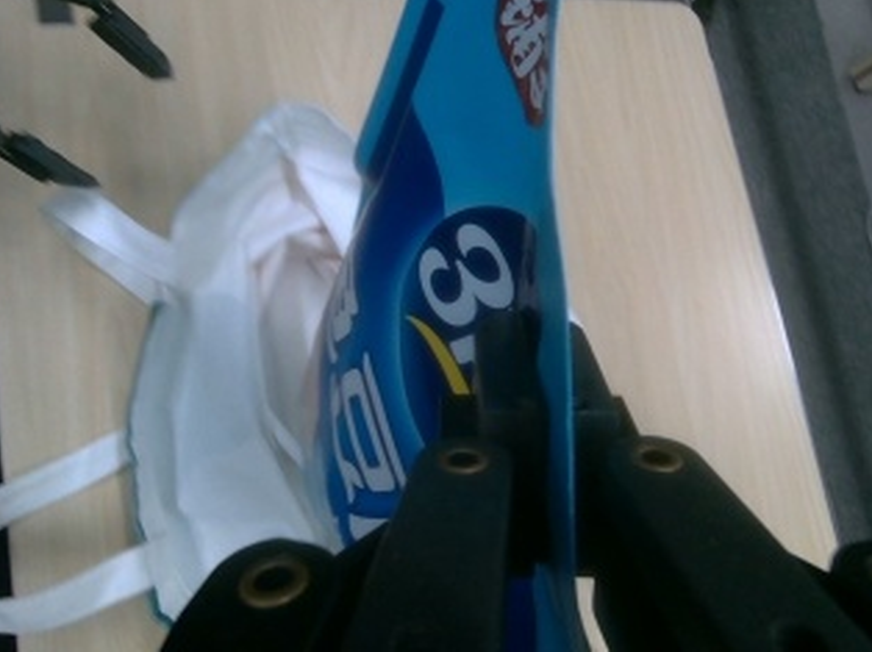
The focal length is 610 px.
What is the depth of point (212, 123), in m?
0.433
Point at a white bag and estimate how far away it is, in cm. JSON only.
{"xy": [231, 281], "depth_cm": 35.3}
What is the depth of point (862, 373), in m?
1.404
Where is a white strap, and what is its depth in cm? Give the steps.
Position in the image: (104, 234)
Opposite edges: (56, 197), (170, 282)
Size in the image = √((170 - 56)² + (282 - 197)²) = 142 px
Real size ≈ 7.3 cm
Depth = focal length × real size / size in the image = 610 × 7.3 / 142 = 31.4 cm
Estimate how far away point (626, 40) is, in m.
0.556
